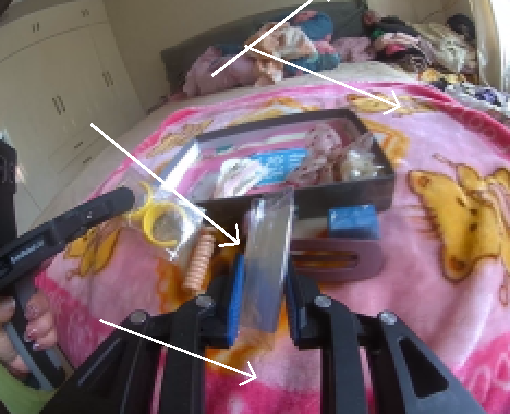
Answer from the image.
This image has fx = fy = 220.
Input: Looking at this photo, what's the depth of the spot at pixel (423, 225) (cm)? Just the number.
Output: 15.2
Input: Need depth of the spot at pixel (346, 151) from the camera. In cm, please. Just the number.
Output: 22.9
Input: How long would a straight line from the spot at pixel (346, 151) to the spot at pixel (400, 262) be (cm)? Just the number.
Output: 14.0
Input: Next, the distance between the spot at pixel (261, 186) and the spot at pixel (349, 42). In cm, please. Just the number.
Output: 165.8
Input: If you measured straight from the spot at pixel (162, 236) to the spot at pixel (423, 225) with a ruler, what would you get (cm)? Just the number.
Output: 22.2
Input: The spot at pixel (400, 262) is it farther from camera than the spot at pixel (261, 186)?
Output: no
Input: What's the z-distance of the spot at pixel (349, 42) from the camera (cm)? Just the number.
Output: 116.0
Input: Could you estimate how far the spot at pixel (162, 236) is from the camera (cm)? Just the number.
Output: 15.2
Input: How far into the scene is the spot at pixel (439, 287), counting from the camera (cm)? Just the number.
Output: 11.1
